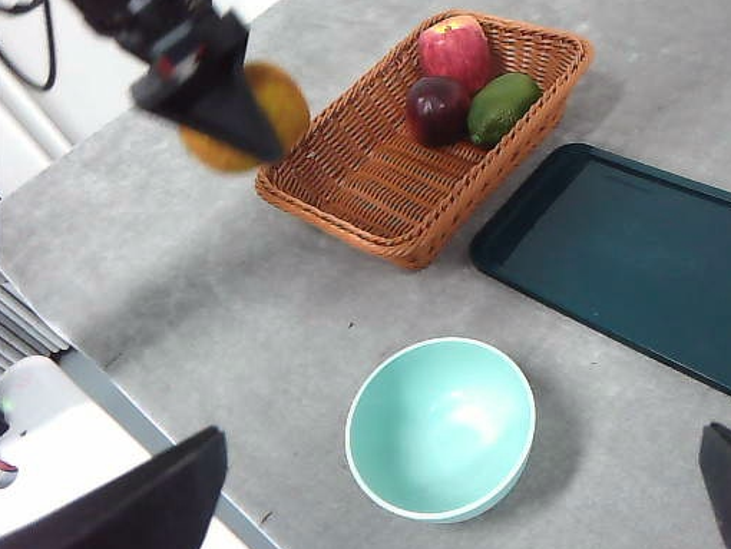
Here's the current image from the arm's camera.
### How wide is the dark red fruit near [436, 108] from the gripper's point of view?
55 millimeters

### What's the depth of the bowl in this frame?
444 millimeters

### how far away is the dark tray from the camera in this shot
489 millimeters

### How far do you reckon the green fruit near [500, 108] is from the red apple near [455, 52]?
85 millimeters

